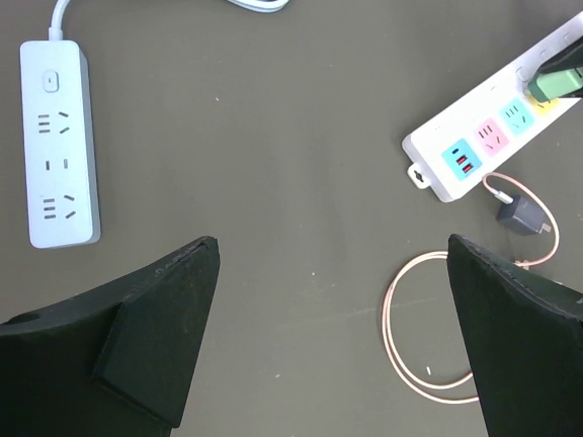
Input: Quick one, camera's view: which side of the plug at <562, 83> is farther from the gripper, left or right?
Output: right
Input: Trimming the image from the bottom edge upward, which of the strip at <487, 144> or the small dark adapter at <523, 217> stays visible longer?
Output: the strip
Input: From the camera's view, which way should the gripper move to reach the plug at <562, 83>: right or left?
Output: right
